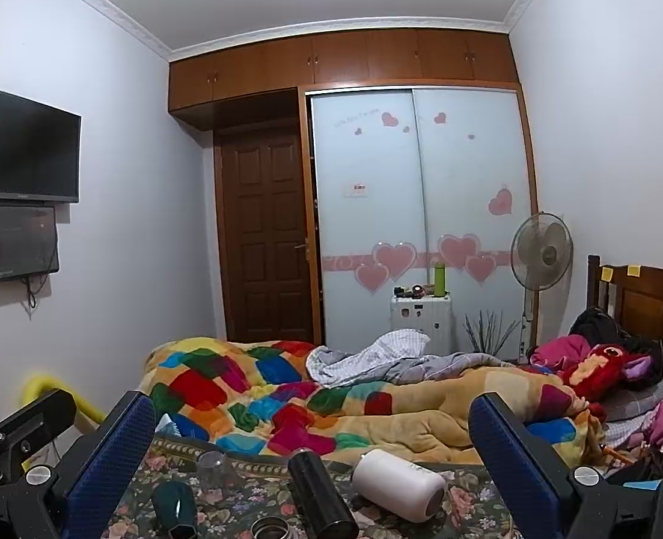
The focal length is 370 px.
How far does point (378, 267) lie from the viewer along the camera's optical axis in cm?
239.1

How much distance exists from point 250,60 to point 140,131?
0.925 meters

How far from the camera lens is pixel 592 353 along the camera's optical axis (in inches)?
39.86

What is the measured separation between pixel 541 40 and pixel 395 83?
1.031m

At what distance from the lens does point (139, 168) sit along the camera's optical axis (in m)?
2.064

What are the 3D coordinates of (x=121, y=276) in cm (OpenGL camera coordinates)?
(-118.0, -2.7, -186.7)

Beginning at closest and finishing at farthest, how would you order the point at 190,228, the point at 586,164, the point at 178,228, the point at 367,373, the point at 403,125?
1. the point at 367,373
2. the point at 586,164
3. the point at 403,125
4. the point at 178,228
5. the point at 190,228

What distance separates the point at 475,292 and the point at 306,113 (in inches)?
63.23

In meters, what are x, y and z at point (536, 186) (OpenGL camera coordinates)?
(1.384, 0.573, -2.198)

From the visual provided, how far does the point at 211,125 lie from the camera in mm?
2908

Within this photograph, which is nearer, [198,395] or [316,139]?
[198,395]

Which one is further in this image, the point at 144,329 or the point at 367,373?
the point at 144,329

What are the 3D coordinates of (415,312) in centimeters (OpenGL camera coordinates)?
(47.3, -23.8, -204.6)

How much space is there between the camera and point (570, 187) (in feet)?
5.678

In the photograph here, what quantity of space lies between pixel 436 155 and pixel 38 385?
2.519 metres

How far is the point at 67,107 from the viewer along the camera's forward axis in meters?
1.349

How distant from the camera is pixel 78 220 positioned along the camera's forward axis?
1.502 metres

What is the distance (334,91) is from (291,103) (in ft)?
1.413

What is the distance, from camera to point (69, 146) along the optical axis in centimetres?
132.7

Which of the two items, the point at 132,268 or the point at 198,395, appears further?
the point at 132,268

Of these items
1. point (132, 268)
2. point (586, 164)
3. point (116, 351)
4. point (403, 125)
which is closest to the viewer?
point (586, 164)

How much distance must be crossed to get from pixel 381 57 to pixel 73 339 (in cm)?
248.9

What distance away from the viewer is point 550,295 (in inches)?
78.48
